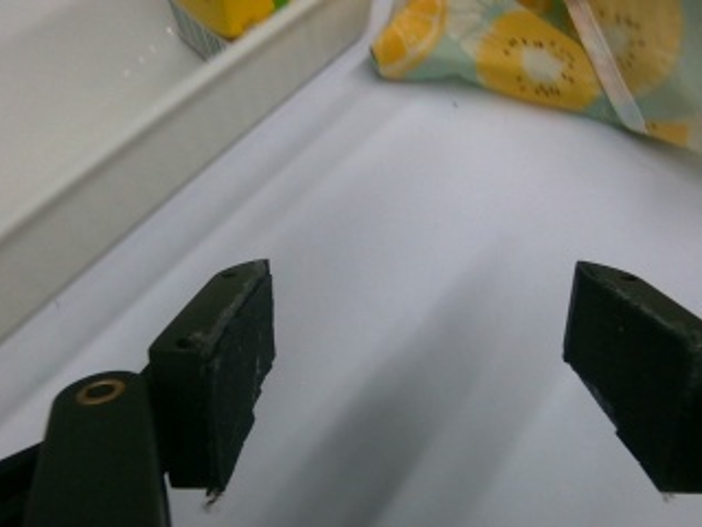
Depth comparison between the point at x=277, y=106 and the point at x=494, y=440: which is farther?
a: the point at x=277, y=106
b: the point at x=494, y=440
a
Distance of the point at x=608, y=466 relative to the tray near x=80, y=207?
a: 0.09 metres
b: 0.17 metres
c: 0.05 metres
b
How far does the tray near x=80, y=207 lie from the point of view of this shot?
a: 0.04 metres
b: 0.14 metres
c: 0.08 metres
b
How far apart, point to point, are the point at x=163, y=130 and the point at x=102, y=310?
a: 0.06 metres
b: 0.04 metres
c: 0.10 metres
a
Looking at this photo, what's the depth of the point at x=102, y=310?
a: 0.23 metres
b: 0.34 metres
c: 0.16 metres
c
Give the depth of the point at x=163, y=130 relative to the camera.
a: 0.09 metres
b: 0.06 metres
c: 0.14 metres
c
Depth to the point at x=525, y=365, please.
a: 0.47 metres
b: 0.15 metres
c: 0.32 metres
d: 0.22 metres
b
